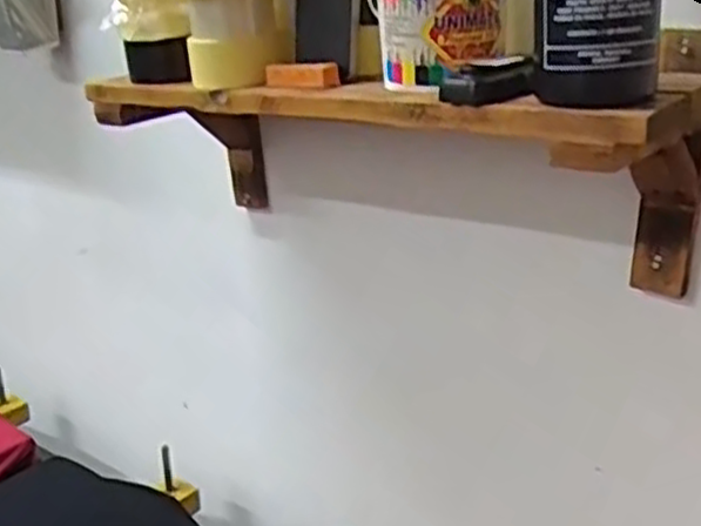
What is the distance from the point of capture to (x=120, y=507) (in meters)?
1.339

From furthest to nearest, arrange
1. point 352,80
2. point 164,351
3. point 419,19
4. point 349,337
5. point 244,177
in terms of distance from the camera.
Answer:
point 164,351
point 349,337
point 244,177
point 352,80
point 419,19

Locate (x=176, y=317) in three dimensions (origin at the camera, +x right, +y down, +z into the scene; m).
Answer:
(-0.302, 0.095, 1.514)

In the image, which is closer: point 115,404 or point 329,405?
point 329,405

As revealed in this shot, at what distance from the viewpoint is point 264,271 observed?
4.594 ft

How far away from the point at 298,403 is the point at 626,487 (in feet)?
1.775

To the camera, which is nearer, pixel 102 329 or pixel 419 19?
pixel 419 19

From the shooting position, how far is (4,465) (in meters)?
1.398

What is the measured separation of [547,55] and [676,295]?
0.318 meters

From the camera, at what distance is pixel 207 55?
37.74 inches

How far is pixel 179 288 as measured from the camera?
1512 millimetres

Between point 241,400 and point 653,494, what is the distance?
0.676 metres

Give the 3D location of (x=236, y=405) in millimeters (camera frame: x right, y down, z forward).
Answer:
(-194, 242, 1486)

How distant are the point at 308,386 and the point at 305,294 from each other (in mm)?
167

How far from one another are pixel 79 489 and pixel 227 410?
27.2 cm

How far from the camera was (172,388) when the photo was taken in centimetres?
152.2

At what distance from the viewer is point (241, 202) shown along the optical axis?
4.073 ft

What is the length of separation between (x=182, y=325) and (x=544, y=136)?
0.962 m

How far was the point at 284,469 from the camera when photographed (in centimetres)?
145.9

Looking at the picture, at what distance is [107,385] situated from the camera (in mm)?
1625

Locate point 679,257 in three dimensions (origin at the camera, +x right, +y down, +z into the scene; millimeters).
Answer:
(312, -5, 850)

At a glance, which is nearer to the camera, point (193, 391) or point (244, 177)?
point (244, 177)

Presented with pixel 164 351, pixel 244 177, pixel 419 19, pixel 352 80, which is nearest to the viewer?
pixel 419 19
